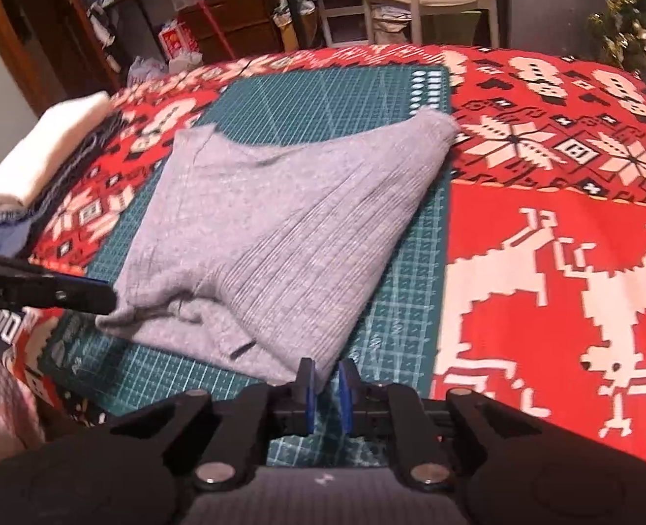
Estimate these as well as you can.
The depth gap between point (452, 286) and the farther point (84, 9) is one hundred twelve centimetres.
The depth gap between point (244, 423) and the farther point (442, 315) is thirteen centimetres.
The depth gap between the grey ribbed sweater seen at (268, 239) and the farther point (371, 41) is ninety-six centimetres.
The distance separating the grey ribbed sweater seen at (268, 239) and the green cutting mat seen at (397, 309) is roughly nine centimetres.
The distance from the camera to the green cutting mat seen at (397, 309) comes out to twenty-one centimetres.
